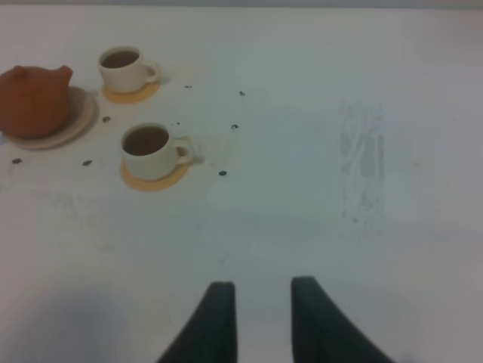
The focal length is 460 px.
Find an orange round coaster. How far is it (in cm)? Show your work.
Position in the image: (133, 97)
Edges: (103, 95), (155, 92)
Span in the image = sqrt((155 - 103)^2 + (95 - 92)^2) = 52 px
Physical span ≈ 6.4 cm
Depth = focal length * physical span / span in the image = 460 * 6.4 / 52 = 56.6 cm
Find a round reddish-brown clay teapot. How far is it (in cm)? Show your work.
Position in the image: (34, 92)
Edges: (36, 67), (36, 137)
Span in the image = 137 - 67 = 70 px
Physical span ≈ 7.8 cm
Depth = focal length * physical span / span in the image = 460 * 7.8 / 70 = 51.3 cm
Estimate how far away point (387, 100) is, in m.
0.536
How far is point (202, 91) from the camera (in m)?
0.579
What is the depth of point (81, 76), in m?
0.623
